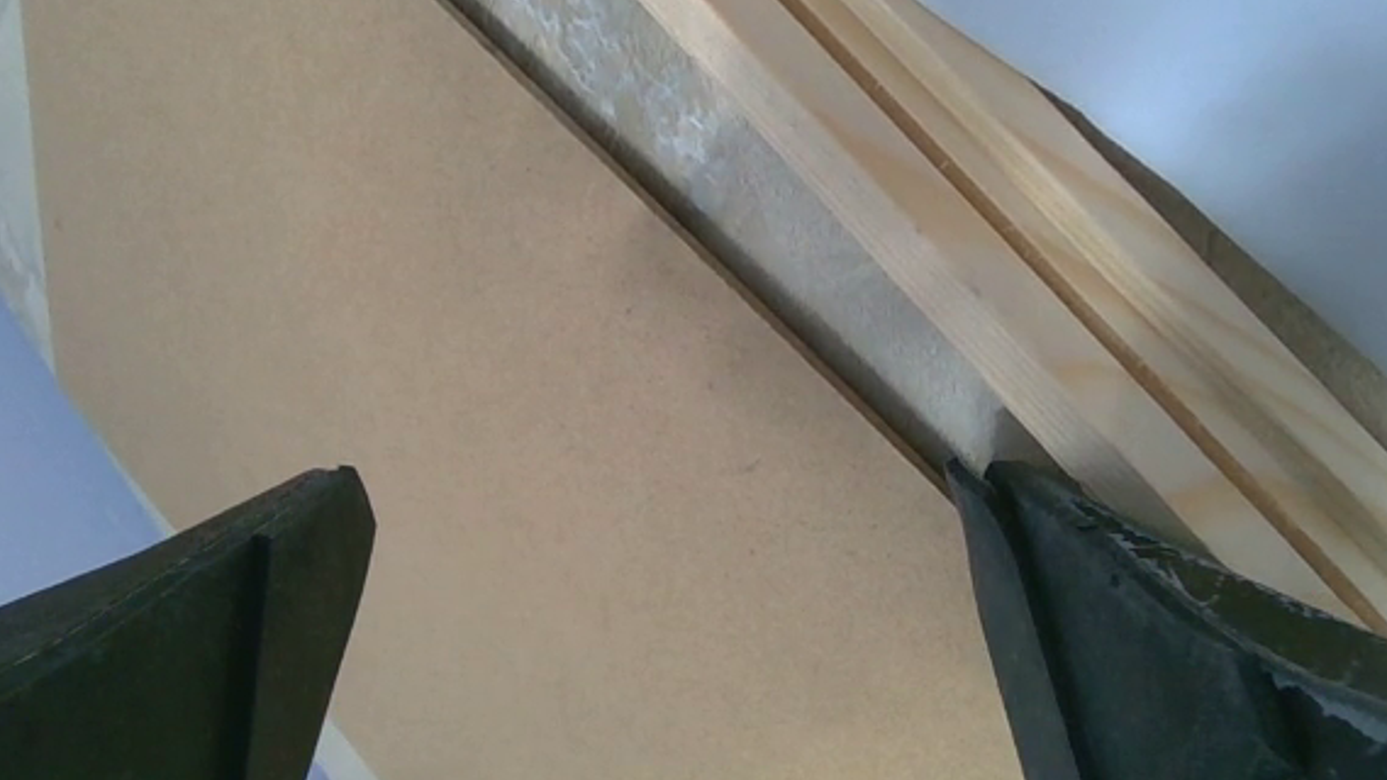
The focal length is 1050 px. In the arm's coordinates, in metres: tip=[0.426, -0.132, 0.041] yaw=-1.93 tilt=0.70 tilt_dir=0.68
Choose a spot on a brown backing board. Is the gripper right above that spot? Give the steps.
Brown backing board: at (664, 686)
Where the gripper would land: (777, 399)
Gap right in the image ≈ -0.030 m
Gap up in the image ≈ -0.090 m
Image right, in the arm's axes = (cos(yaw), sin(yaw)) = (cos(-1.93), sin(-1.93)) = (-0.352, -0.936)
Image up, in the arm's axes = (-sin(yaw), cos(yaw)) = (0.936, -0.352)
Move = gap right × image right + gap up × image up = -0.030 × (-0.352, -0.936) + (-0.090) × (0.936, -0.352) = (-0.074, 0.060) m
Goal = tip + move = (0.426, -0.132) + (-0.074, 0.060) = (0.352, -0.072) m
Distance to move = √((-0.074)² + 0.060²) = 0.095 m
Lined up (within 0.02 m)? 0.095 ≥ 0.02, so no
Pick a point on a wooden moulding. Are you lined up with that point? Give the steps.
Wooden moulding: at (1139, 369)
Where the gripper would land: (777, 399)
Gap right in the image ≈ 0.055 m
Gap up in the image ≈ 0.032 m
Image right, in the arm's axes = (cos(yaw), sin(yaw)) = (cos(-1.93), sin(-1.93)) = (-0.352, -0.936)
Image up, in the arm's axes = (-sin(yaw), cos(yaw)) = (0.936, -0.352)
Move = gap right × image right + gap up × image up = 0.055 × (-0.352, -0.936) + 0.032 × (0.936, -0.352) = (0.011, -0.063) m
Goal = tip + move = (0.426, -0.132) + (0.011, -0.063) = (0.437, -0.195) m
Distance to move = √(0.011² + (-0.063)²) = 0.064 m
Lined up (within 0.02 m)? 0.064 ≥ 0.02, so no
